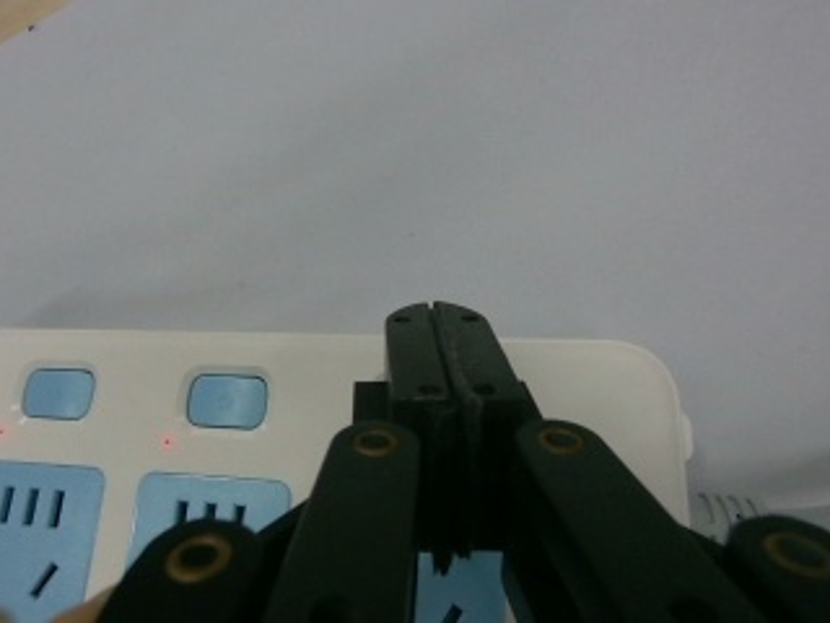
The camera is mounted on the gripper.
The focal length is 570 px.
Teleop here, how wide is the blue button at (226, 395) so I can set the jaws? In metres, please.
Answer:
0.011 m
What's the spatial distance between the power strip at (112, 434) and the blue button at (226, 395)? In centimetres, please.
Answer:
2.7 cm
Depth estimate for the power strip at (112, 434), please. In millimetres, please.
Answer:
124 mm
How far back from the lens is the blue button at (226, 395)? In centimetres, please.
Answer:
12.2 cm
